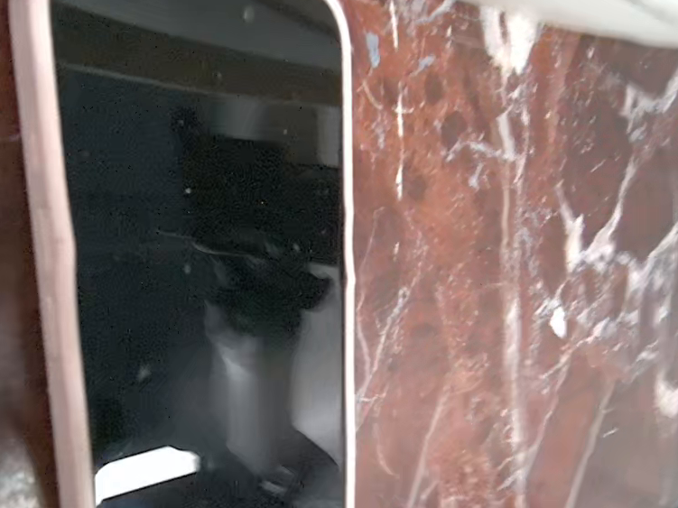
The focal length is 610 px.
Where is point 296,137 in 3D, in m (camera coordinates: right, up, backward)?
(-0.010, 0.024, -0.139)

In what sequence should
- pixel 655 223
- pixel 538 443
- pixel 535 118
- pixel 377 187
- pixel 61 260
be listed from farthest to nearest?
pixel 655 223
pixel 538 443
pixel 535 118
pixel 377 187
pixel 61 260

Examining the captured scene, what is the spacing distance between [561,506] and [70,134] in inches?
11.23

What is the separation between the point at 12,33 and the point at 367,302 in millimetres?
112

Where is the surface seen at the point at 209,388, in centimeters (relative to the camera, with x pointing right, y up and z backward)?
(-2.8, -2.7, -12.6)

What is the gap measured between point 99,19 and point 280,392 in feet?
0.271

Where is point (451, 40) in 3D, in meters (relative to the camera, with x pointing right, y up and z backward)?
(0.033, 0.061, -0.200)

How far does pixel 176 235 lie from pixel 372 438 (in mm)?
98

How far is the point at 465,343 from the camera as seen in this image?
0.725 ft

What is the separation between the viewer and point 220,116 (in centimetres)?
12.4

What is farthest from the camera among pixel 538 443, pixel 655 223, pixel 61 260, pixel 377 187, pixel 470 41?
pixel 655 223

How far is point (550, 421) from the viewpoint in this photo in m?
0.280

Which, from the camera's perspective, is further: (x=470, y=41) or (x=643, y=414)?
(x=643, y=414)

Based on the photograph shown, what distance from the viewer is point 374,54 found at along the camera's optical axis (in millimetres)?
174

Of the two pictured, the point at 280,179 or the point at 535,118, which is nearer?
the point at 280,179

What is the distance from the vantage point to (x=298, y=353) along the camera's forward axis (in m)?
0.145

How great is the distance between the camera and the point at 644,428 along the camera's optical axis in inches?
15.02

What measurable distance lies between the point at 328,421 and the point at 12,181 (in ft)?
0.299

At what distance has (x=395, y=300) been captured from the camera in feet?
0.622

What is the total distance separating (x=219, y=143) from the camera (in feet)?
0.408

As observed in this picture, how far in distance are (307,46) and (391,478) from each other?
0.416 feet

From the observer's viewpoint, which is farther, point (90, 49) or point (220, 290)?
point (220, 290)

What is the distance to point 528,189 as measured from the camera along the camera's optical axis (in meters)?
0.246
